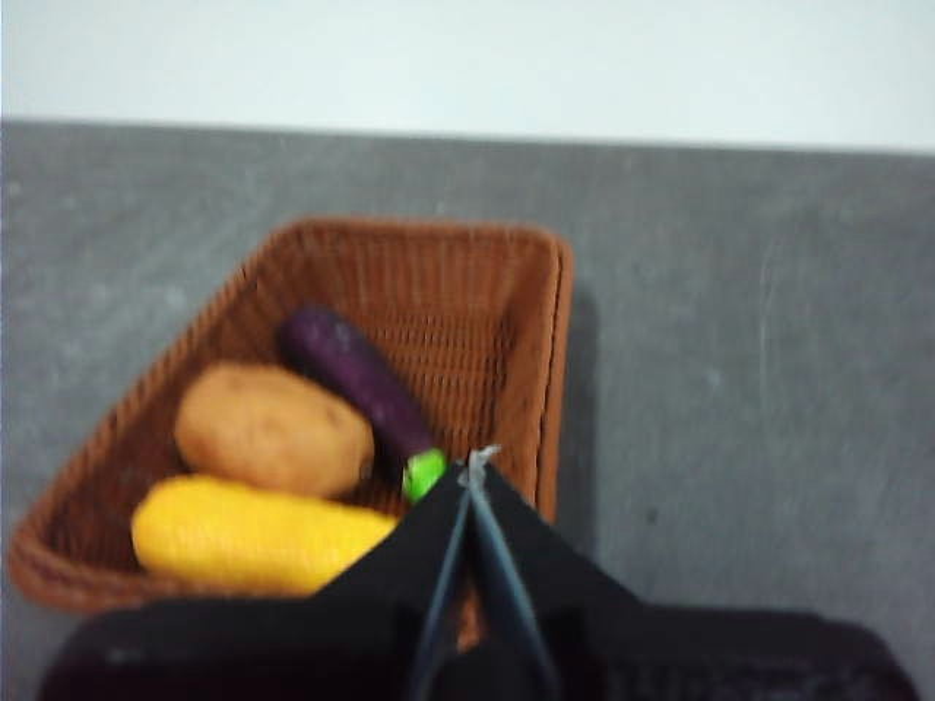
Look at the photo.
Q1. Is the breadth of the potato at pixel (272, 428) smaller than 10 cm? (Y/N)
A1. Y

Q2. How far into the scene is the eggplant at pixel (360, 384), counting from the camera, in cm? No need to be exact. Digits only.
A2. 32

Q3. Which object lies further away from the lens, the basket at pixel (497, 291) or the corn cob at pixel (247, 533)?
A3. basket

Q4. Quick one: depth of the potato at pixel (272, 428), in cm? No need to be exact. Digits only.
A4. 27

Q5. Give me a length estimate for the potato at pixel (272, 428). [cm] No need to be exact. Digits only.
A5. 9

